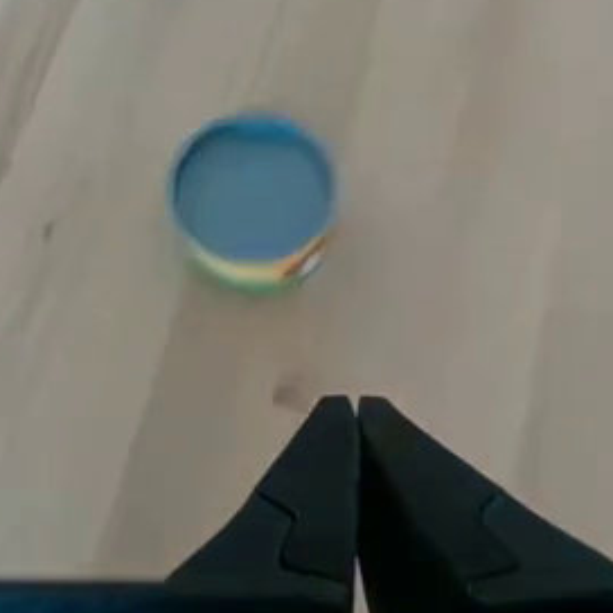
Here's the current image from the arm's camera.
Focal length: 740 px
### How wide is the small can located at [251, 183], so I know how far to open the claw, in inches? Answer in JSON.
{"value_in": 2.5}

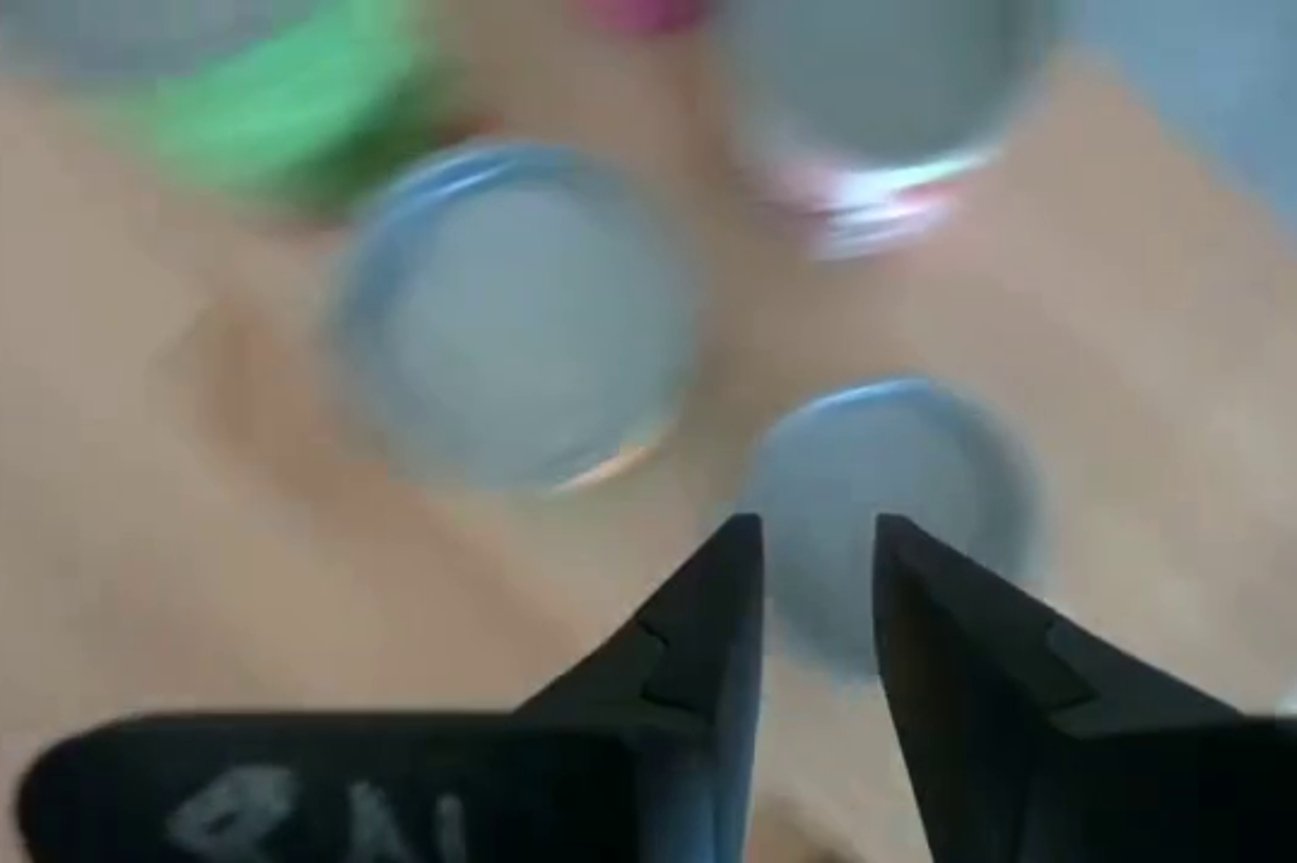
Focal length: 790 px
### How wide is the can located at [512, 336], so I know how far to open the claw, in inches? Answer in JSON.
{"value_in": 2.5}

